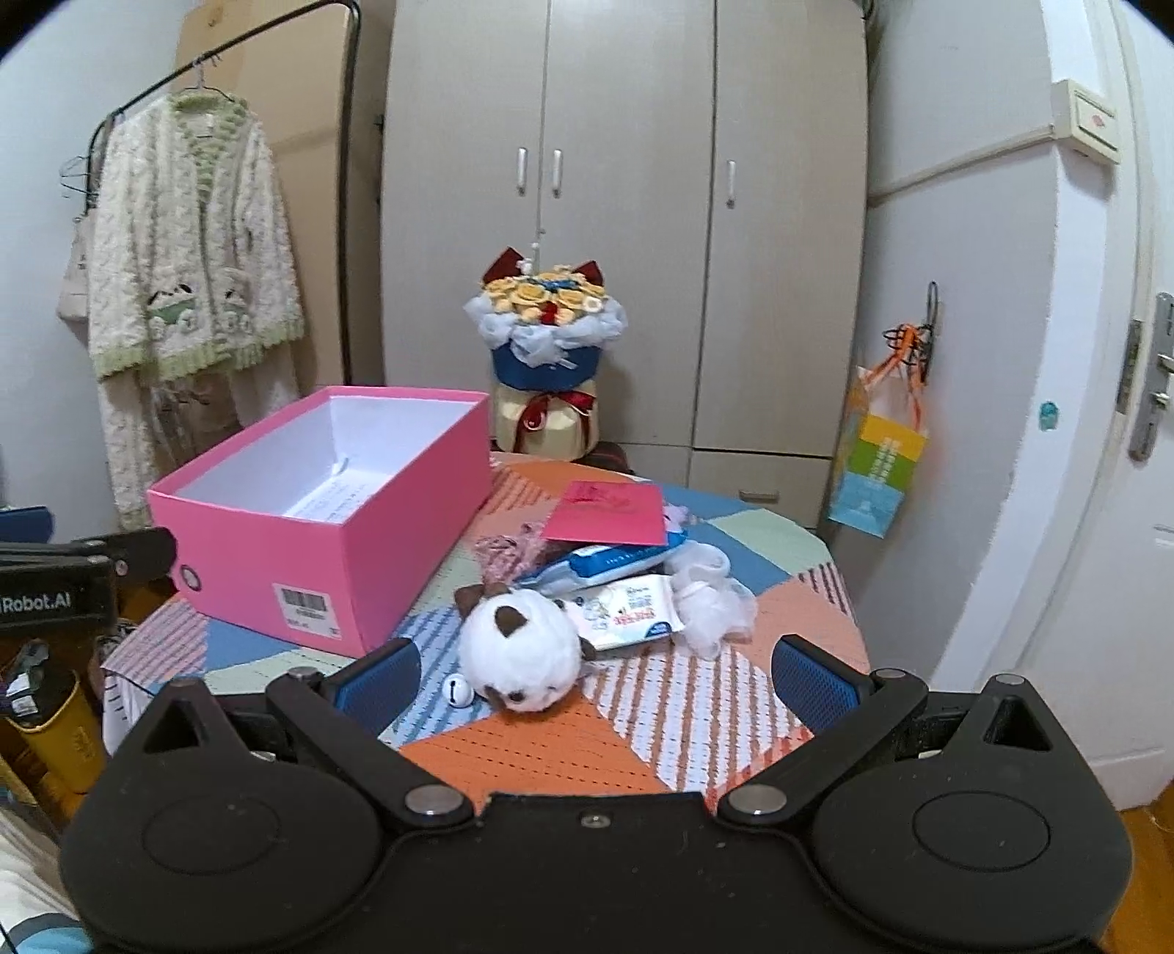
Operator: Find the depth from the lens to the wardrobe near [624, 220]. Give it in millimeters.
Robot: 997 millimeters
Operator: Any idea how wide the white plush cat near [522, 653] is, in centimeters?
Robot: 7.3 centimeters
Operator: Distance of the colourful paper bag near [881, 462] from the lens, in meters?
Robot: 0.754 meters
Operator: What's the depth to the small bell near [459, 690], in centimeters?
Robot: 32.4 centimeters
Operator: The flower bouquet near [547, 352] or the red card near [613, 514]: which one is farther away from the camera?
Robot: the flower bouquet
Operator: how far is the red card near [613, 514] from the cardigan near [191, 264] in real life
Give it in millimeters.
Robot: 1057 millimeters
